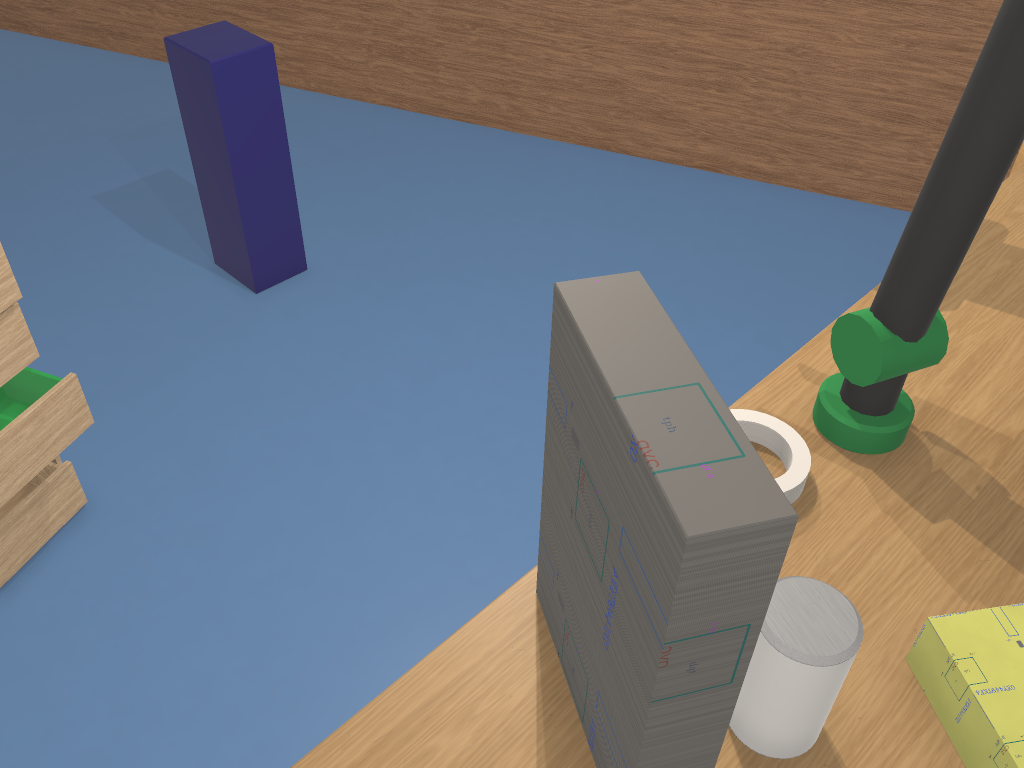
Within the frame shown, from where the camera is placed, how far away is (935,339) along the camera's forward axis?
2.607ft

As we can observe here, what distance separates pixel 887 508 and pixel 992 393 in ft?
0.709

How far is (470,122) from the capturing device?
335.7 centimetres

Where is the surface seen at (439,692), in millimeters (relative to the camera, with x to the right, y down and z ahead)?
(-52, 221, 666)

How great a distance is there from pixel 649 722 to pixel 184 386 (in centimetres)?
196.7

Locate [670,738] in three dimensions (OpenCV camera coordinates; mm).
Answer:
(88, 197, 516)

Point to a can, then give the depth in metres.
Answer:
(796, 667), 0.560 metres

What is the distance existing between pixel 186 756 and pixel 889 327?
4.385 ft

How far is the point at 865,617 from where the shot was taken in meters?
0.721

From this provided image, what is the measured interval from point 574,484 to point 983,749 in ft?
1.076

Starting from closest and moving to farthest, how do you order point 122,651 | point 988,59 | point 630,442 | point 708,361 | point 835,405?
1. point 630,442
2. point 988,59
3. point 835,405
4. point 122,651
5. point 708,361

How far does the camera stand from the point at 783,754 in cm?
62.5

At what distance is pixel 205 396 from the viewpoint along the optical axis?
2.227 m

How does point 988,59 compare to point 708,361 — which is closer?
point 988,59

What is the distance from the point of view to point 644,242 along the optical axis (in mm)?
2778

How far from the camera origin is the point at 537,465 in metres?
2.074

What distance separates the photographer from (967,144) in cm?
65.9
